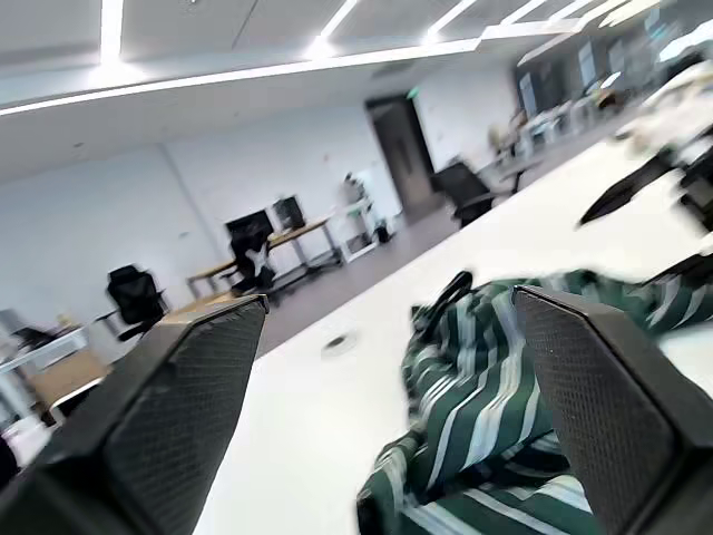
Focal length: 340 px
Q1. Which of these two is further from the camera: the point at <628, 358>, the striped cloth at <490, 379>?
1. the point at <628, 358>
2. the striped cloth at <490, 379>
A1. 2.

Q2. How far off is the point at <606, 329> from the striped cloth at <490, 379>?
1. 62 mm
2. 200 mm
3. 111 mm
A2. 2.

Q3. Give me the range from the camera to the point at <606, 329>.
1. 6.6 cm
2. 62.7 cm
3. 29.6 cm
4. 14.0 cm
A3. 1.

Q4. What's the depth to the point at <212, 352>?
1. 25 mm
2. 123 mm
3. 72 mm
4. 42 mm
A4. 3.

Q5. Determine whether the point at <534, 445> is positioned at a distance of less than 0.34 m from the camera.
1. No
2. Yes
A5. 2.

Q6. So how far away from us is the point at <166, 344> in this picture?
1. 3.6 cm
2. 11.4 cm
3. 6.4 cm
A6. 3.

